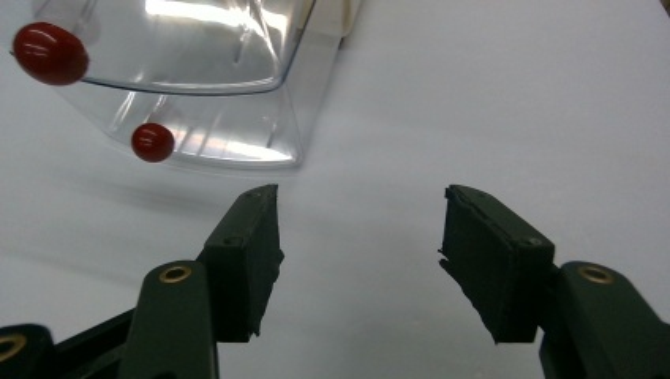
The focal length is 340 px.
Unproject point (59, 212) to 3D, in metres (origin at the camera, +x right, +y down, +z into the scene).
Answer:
(-0.136, 0.012, 0.169)

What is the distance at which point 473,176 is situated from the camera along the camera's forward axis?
6.87 inches

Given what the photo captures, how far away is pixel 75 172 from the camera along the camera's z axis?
184 millimetres

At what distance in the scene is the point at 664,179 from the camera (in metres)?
0.169

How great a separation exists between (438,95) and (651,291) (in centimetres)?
14.0

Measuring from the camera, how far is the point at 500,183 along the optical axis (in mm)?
171

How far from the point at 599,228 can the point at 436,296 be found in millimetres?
84

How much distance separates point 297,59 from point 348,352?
7.56 inches

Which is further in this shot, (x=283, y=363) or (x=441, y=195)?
(x=441, y=195)

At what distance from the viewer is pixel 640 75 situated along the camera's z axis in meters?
0.218

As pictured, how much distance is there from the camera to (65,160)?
189 mm

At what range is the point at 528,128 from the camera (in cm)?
19.3

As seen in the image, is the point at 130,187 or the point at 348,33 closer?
the point at 130,187

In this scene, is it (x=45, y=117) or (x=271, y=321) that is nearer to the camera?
(x=271, y=321)

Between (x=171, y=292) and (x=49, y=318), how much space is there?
4.76 inches

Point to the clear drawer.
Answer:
[190,71]

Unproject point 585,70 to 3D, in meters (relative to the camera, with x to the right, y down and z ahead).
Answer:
(0.165, -0.078, 0.223)

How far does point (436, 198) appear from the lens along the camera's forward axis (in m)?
0.168
